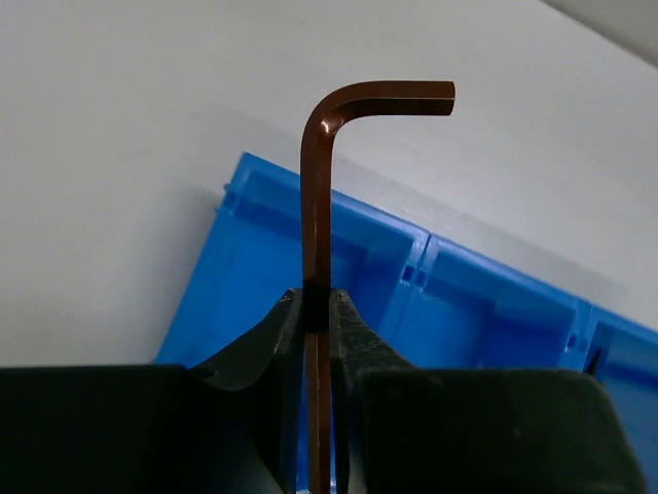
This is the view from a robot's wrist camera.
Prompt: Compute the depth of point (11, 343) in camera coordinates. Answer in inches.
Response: 14.0 inches.

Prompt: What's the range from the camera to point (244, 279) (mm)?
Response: 388 millimetres.

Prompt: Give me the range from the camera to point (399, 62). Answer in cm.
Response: 42.6 centimetres.

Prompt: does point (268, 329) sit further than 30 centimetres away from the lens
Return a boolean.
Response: False

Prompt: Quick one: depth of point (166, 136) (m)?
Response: 0.382 metres.

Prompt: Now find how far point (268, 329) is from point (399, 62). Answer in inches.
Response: 15.9 inches.

